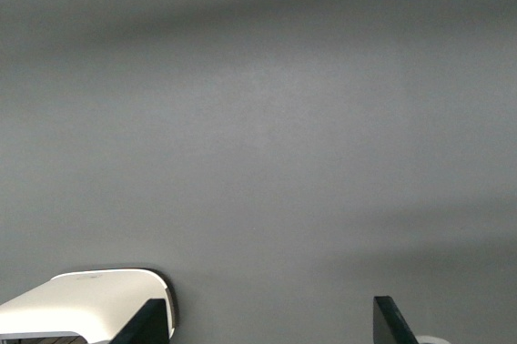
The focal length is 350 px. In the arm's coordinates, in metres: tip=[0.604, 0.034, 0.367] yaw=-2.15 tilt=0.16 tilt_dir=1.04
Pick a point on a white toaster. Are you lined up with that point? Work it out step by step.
White toaster: at (86, 305)
Where the gripper would land: (326, 204)
Offset right in the image ≈ -0.301 m
Offset up in the image ≈ -0.115 m
Image right, in the arm's axes = (cos(yaw), sin(yaw)) = (cos(-2.15), sin(-2.15)) = (-0.547, -0.837)
Image up, in the arm's axes = (-sin(yaw), cos(yaw)) = (0.837, -0.547)
Move = offset right * image right + offset up * image up = -0.301 * (-0.547, -0.837) + (-0.115) * (0.837, -0.547) = (0.068, 0.315) m
Goal = tip + move = (0.604, 0.034) + (0.068, 0.315) = (0.672, 0.349) m
Length of the move = sqrt(0.068^2 + 0.315^2) = 0.322 m
Lined up (within 0.02 m)? 0.322 >= 0.02, so no
